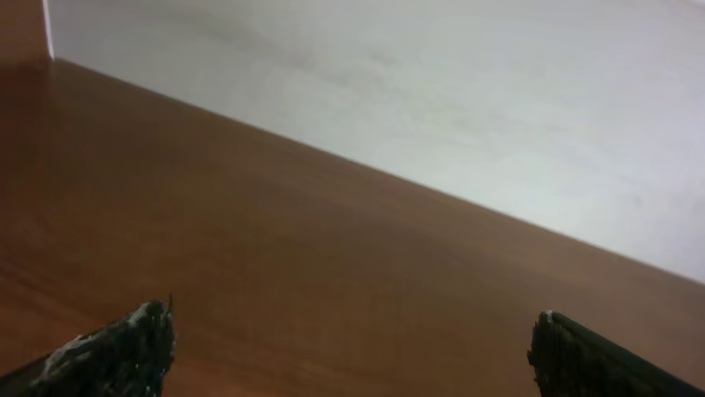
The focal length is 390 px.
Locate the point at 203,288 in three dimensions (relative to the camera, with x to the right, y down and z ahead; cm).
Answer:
(-12.6, 7.6, 33.1)

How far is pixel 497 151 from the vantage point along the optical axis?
0.597 m

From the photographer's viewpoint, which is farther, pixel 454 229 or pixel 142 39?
pixel 142 39

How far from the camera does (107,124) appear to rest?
0.513 metres

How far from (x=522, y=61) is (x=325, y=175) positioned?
32.4 centimetres

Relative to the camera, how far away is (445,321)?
38.3 cm

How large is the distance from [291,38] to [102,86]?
0.309 metres

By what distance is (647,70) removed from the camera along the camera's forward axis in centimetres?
51.4

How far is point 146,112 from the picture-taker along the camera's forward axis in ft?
1.887

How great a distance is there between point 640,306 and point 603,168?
20.5 centimetres

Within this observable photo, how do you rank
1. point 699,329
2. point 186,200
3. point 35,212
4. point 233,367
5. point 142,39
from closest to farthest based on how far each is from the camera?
point 233,367
point 35,212
point 186,200
point 699,329
point 142,39

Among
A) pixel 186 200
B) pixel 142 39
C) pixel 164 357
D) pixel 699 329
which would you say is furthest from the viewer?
pixel 142 39

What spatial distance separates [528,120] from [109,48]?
2.194ft

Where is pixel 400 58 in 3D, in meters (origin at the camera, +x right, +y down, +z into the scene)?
(0.070, -0.204, 0.559)

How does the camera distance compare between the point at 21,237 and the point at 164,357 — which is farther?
the point at 21,237

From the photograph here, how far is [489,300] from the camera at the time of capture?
43.3 cm

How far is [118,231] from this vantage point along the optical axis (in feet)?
1.174

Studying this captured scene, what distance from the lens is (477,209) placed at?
0.623 metres

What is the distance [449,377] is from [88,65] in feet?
2.341

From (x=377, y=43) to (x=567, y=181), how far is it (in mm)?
366

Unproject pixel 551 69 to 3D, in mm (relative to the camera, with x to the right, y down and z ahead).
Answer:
(280, -182, 533)

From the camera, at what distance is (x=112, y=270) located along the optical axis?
0.319 m

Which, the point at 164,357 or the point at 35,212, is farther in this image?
the point at 35,212
